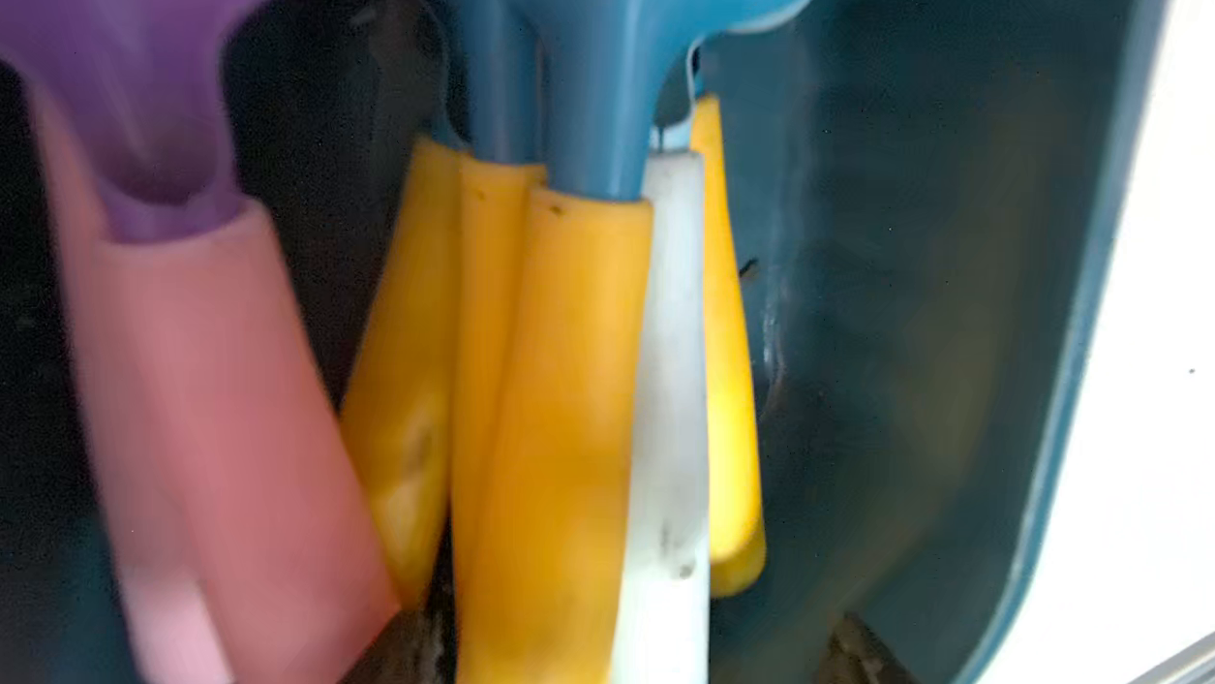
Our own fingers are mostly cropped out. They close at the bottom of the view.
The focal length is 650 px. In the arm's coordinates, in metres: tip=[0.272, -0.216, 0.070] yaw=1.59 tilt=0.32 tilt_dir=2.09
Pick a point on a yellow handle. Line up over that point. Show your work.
Yellow handle: pixel (550, 541)
Where the gripper would land: (620, 650)
Error right in the picture ≈ -0.011 m
Error up in the picture ≈ 0.022 m
Picture right, in the arm's axes = (cos(yaw), sin(yaw)) = (cos(1.59), sin(1.59)) = (-0.019, 1.000)
Picture up, in the arm's axes = (-sin(yaw), cos(yaw)) = (-1.000, -0.019)
Move = error right × picture right + error up × picture up = -0.011 × (-0.019, 1.000) + 0.022 × (-1.000, -0.019) = (-0.022, -0.011) m
Goal = tip + move = (0.272, -0.216) + (-0.022, -0.011) = (0.250, -0.227) m
Length of the move = √((-0.022)² + (-0.011)²) = 0.025 m
Lined up before moving (within 0.02 m)? 0.025 ≥ 0.02, so no
